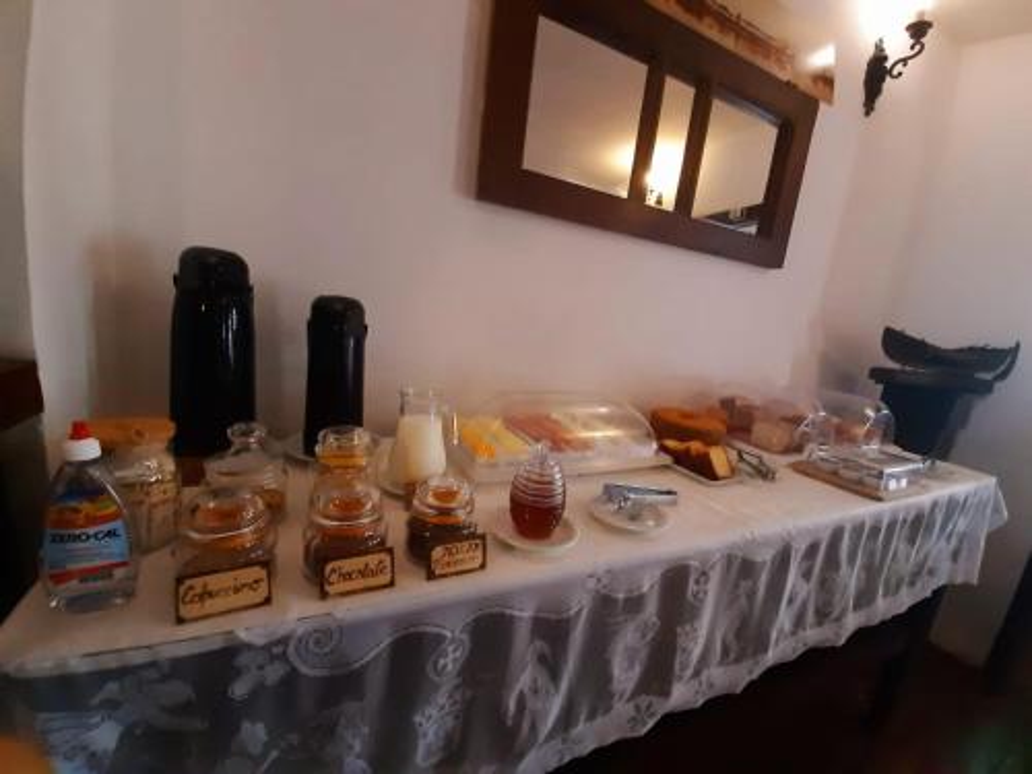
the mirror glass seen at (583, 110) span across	10.4 inches.
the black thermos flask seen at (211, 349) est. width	4.9 inches.
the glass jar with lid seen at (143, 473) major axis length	6.8 inches.
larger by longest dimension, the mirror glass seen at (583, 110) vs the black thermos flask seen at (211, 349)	The mirror glass.
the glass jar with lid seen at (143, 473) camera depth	27.1 inches.
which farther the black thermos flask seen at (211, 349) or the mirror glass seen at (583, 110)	The mirror glass.
